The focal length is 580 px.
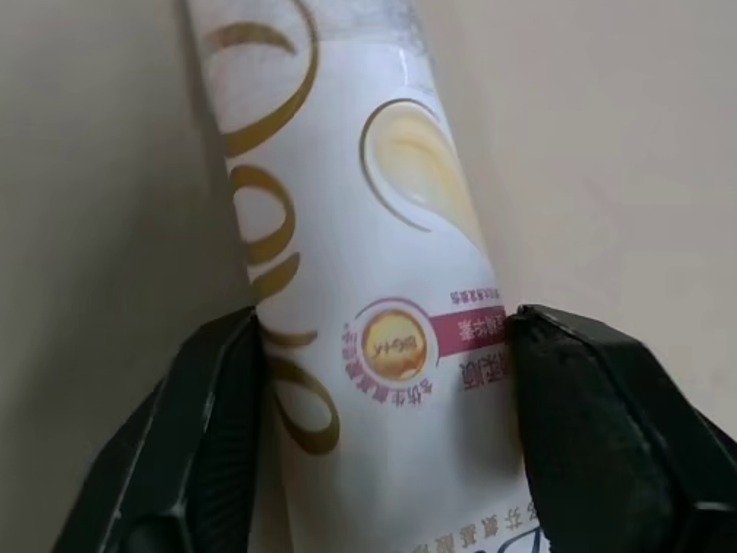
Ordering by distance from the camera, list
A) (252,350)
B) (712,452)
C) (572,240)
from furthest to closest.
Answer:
1. (572,240)
2. (252,350)
3. (712,452)

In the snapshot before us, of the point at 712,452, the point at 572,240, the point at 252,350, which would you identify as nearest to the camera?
the point at 712,452

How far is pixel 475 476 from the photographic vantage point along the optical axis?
0.286 feet

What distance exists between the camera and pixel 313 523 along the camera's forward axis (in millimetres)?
85

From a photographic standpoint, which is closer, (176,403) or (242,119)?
(176,403)

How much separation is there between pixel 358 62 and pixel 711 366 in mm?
111

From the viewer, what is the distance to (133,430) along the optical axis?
0.212ft

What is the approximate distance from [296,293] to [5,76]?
0.068 meters

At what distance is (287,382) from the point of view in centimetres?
8.6

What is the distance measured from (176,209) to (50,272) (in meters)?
0.023

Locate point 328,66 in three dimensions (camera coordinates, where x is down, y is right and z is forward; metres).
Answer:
(-0.034, -0.006, 0.092)

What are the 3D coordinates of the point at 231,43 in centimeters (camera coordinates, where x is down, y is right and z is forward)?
(-3.9, -2.3, 9.6)

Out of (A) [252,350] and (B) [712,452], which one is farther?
(A) [252,350]

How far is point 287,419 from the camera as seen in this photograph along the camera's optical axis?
8.7 centimetres

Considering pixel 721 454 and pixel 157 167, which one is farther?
pixel 157 167

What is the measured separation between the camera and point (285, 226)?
0.292 feet

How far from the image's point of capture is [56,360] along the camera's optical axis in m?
0.089

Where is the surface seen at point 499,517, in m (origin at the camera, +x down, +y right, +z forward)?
(0.037, 0.020, 0.089)

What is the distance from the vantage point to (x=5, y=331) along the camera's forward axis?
0.288 feet

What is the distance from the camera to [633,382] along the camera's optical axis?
69 mm

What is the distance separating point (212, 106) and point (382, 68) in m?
0.031

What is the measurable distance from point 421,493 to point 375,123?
0.057m

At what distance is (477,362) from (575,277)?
0.054 m
